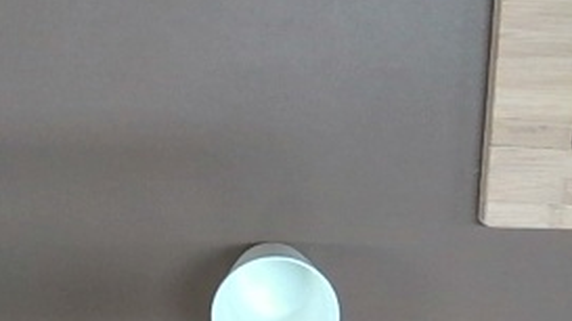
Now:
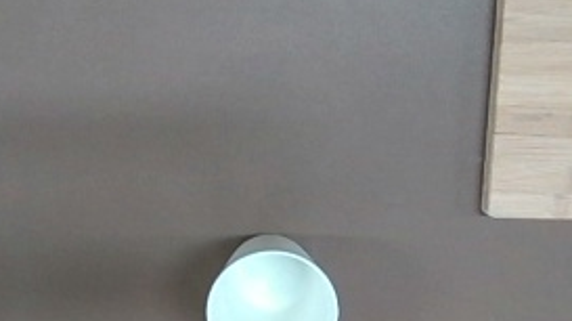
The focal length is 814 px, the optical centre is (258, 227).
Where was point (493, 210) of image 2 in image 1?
[490, 220]
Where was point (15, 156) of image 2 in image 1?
[25, 165]
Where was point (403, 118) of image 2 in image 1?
[402, 130]
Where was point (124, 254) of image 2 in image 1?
[130, 261]
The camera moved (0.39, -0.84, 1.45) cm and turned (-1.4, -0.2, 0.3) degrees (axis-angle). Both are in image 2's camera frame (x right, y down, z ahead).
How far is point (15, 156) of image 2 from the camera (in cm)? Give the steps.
In image 1: (25, 165)
Lens distortion: small
Corrected for the turn = (25, 165) rotated by (1.4, 0.2, -0.3) degrees = (27, 146)
Disparity in x = 27 - 15 = 12 px
Pixels from centre = 27 - 258 = -231 px
Depth = (focal length * move right - pixels from centre * move ahead) / disparity = (814 * 0.39 - (-231) * 1.45) / 12 = (317.46 - (-334.95)) / 12 = 652.41 / 12 = 54.4 cm
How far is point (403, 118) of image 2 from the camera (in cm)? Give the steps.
In image 1: (402, 130)
Lens distortion: small
Corrected for the turn = (402, 130) rotated by (1.4, 0.2, -0.3) degrees = (405, 109)
Disparity in y = 109 - 118 = -9 px, too small to triangulate
Estimated depth ≈ 53.3 cm
